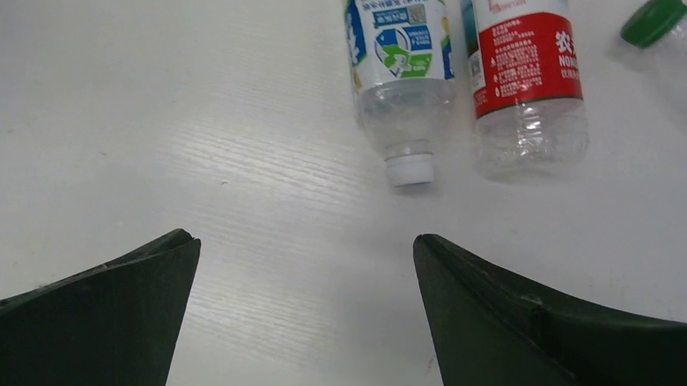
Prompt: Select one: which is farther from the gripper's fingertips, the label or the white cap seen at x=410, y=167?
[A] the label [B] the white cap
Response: [A] the label

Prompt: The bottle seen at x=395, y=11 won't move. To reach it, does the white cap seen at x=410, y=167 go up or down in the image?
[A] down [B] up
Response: [B] up

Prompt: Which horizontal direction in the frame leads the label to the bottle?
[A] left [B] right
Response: [A] left

